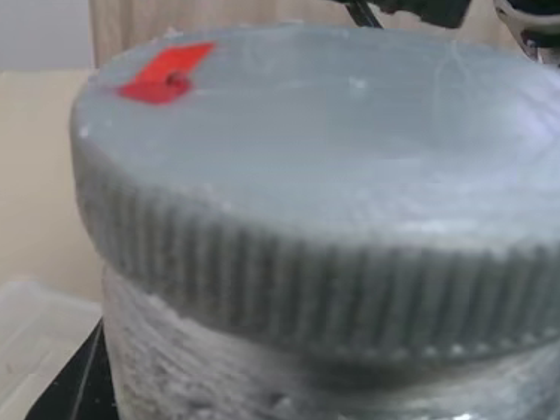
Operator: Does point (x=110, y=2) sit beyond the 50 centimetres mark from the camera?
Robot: Yes
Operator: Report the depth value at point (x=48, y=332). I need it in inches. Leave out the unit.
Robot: 10.1
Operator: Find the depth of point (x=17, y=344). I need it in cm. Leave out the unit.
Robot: 24.6
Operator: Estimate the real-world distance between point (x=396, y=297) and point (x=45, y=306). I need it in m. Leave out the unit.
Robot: 0.231
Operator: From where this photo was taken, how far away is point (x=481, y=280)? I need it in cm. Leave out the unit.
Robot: 5.3
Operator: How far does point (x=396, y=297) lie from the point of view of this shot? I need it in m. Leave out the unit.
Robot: 0.054
